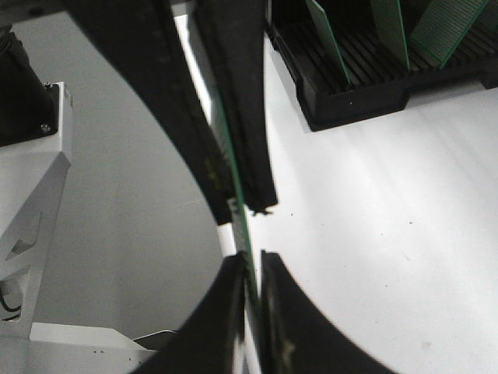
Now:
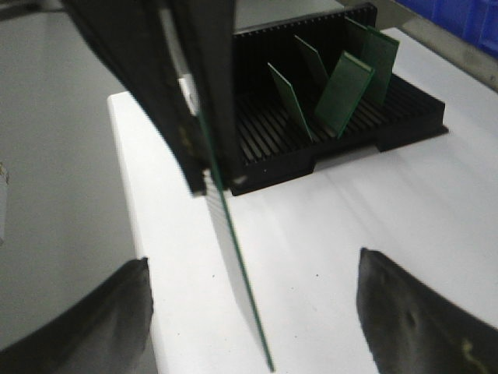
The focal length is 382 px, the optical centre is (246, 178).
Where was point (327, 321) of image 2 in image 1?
[424, 273]
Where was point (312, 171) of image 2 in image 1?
[404, 108]
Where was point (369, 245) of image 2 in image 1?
[473, 193]
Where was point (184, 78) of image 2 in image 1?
moved
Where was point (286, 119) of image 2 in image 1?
[377, 45]
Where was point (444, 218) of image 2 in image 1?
out of view
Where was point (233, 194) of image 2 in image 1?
[312, 130]
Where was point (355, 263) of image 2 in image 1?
[457, 212]
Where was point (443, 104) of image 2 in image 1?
out of view
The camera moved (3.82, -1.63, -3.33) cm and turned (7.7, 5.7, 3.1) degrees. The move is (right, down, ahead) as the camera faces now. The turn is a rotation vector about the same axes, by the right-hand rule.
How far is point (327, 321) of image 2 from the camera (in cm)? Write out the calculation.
In image 1: (424, 273)
Lens distortion: small
With the camera's turn undone = (424, 273) rotated by (-7.7, -5.7, -3.1) degrees = (392, 316)
Parallax in x = 392 - 327 = 65 px
Pixels from centre = 392 - 246 = 146 px
Depth = (focal length × move right - pixels from centre × move ahead) / parallax = (382 × 3.82 - 146 × (-3.33)) / 65 = (1459.24 - (-486.18)) / 65 = 1945.42 / 65 = 29.9 cm
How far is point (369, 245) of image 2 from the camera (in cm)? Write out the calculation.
In image 1: (473, 193)
Lens distortion: small
With the camera's turn undone = (473, 193) rotated by (-7.7, -5.7, -3.1) degrees = (428, 232)
Parallax in x = 428 - 369 = 59 px
Pixels from centre = 428 - 246 = 182 px
Depth = (focal length × move right - pixels from centre × move ahead) / parallax = (382 × 3.82 - 182 × (-3.33)) / 59 = (1459.24 - (-606.06)) / 59 = 2065.3 / 59 = 35.0 cm
